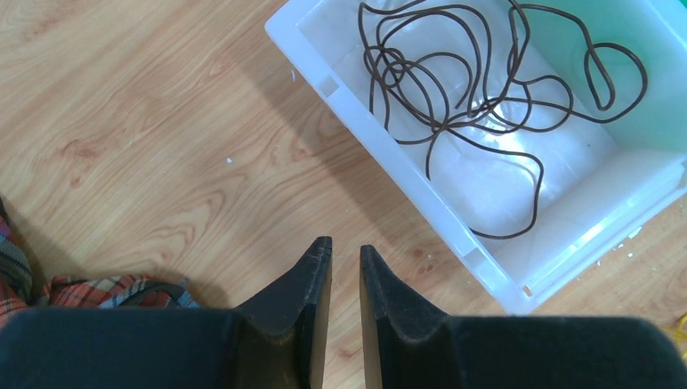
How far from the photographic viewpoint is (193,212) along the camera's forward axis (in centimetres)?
24.0

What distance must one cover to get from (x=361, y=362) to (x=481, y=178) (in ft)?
0.440

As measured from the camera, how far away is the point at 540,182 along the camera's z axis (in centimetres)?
21.7

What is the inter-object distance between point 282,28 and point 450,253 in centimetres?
15.4

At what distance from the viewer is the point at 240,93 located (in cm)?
23.2

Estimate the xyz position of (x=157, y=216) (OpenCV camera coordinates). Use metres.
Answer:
(-0.117, 0.014, 0.242)

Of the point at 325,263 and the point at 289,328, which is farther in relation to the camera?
the point at 325,263

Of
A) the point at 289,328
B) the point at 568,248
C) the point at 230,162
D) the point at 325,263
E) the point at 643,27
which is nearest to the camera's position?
the point at 289,328

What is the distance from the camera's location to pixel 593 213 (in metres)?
0.184

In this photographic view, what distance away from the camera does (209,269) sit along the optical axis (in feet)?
0.791

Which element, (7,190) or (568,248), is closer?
(568,248)

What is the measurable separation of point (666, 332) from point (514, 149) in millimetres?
141

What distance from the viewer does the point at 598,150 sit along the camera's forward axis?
214 mm

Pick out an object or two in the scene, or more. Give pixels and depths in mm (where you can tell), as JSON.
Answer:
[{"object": "wooden table", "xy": [141, 118], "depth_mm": 238}, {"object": "dark cable", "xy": [478, 101]}, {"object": "white bin", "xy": [497, 279], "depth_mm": 150}]

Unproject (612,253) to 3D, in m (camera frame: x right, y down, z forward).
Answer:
(0.157, 0.034, 0.220)

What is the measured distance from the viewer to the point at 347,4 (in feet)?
0.524

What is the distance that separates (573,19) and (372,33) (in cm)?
9.9

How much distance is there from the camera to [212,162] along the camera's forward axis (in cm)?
23.7
